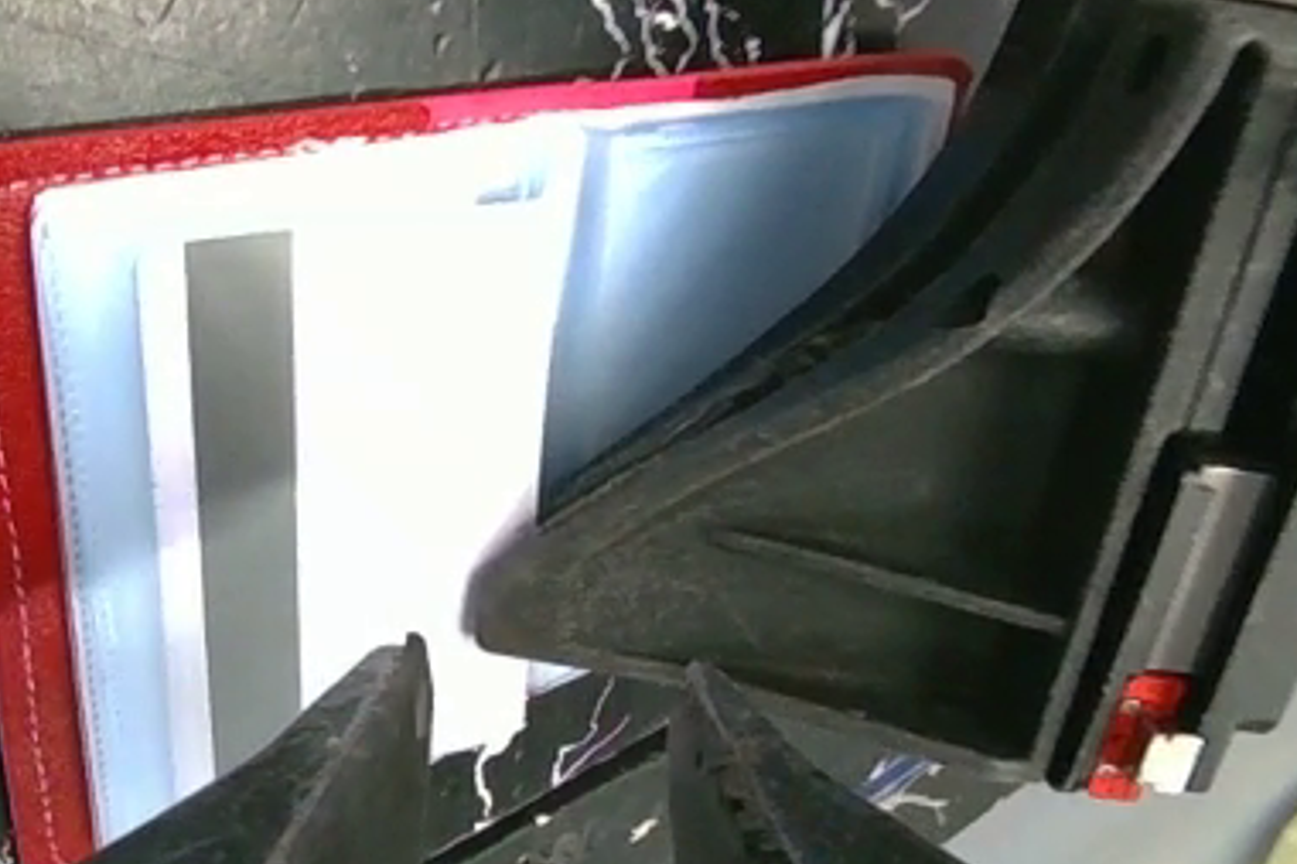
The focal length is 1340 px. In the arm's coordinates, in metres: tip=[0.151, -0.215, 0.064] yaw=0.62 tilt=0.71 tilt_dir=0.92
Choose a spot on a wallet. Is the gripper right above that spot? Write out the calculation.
Wallet: pixel (278, 356)
Spot straight below the gripper: (347, 491)
Gap right in the image ≈ -0.004 m
Gap up in the image ≈ 0.022 m
Image right, in the arm's axes = (cos(yaw), sin(yaw)) = (cos(0.62), sin(0.62)) = (0.814, 0.581)
Image up, in the arm's axes = (-sin(yaw), cos(yaw)) = (-0.581, 0.814)
Move = gap right × image right + gap up × image up = -0.004 × (0.814, 0.581) + 0.022 × (-0.581, 0.814) = (-0.016, 0.016) m
Goal = tip + move = (0.151, -0.215) + (-0.016, 0.016) = (0.135, -0.199) m
Distance to move = √((-0.016)² + 0.016²) = 0.023 m
Lined up (within 0.02 m)? 0.023 ≥ 0.02, so no
